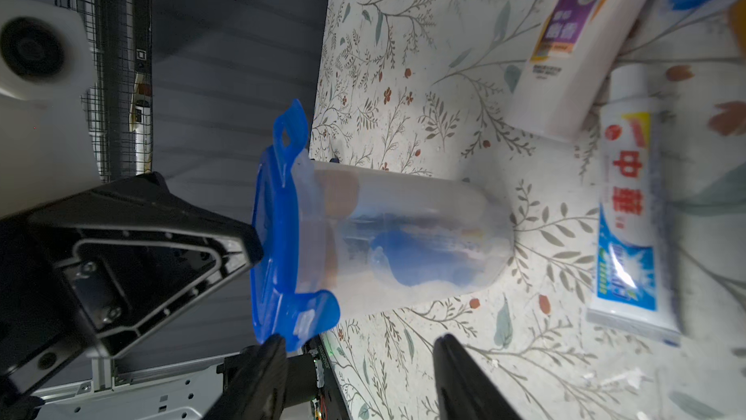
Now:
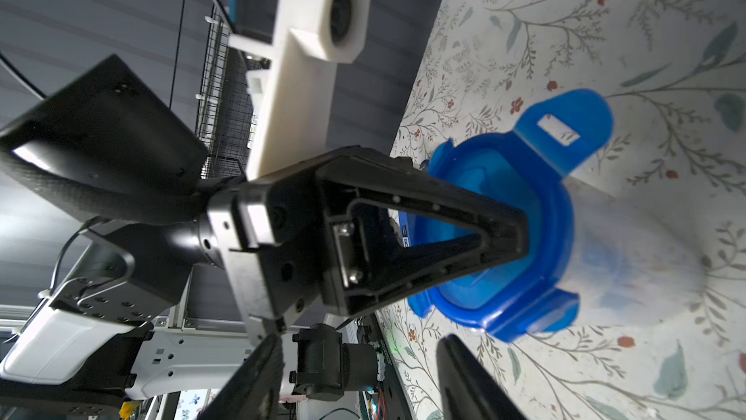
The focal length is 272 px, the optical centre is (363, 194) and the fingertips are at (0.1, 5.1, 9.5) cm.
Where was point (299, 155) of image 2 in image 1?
[35, 199]
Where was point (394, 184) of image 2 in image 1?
[120, 220]
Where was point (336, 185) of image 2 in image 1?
[54, 229]
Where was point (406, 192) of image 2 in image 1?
[134, 226]
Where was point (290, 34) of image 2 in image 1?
out of view
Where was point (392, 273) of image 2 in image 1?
[155, 302]
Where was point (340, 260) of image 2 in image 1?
[81, 303]
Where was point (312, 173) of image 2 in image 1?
[22, 220]
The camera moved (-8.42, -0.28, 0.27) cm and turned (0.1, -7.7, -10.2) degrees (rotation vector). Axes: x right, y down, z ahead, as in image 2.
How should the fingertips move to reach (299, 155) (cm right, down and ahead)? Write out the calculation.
Same point in image 1: (35, 199)
Lens distortion: small
Corrected for the turn = (35, 199) rotated by (-0.1, 7.7, 10.2) degrees = (116, 151)
Parallax in x = 116 − 299 = -183 px
Pixels from centre = 116 − 363 = -247 px
Depth = (focal length × move right − pixels from centre × move ahead) ÷ parallax = (272 × (-8.42) − (-247) × 0.27) ÷ (-183) = (-2290.24 − (-66.69)) ÷ (-183) = -2223.55 ÷ (-183) = 12.2 cm
Right of the camera = (x − centre x) × depth ÷ focal length = (299 − 363) × 12.2 ÷ 272 = -2.9 cm
Down from the camera = (y − centre y) × depth ÷ focal length = (155 − 194) × 12.2 ÷ 272 = -1.7 cm
Offset = (right, down, depth) − fingertips = (-2.9, -1.7, 12.2) − (0.1, 5.1, 9.5) = (-3.0, -6.8, 2.7) cm
If I closed now, would that point be between the fingertips? no
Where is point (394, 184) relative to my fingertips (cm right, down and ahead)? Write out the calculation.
Same point in image 1: (120, 220)
Lens distortion: small
Corrected for the turn = (120, 220) rotated by (-0.1, 7.7, 10.2) degrees = (178, 182)
Parallax in x = 178 − 394 = -216 px
Pixels from centre = 178 − 363 = -185 px
Depth = (focal length × move right − pixels from centre × move ahead) ÷ parallax = (272 × (-8.42) − (-185) × 0.27) ÷ (-216) = (-2290.24 − (-49.95)) ÷ (-216) = -2240.29 ÷ (-216) = 10.4 cm
Right of the camera = (x − centre x) × depth ÷ focal length = (394 − 363) × 10.4 ÷ 272 = 1.2 cm
Down from the camera = (y − centre y) × depth ÷ focal length = (184 − 194) × 10.4 ÷ 272 = -0.4 cm
Offset = (right, down, depth) − fingertips = (1.2, -0.4, 10.4) − (0.1, 5.1, 9.5) = (1.1, -5.5, 0.9) cm
If I closed now, would that point be between the fingertips? no
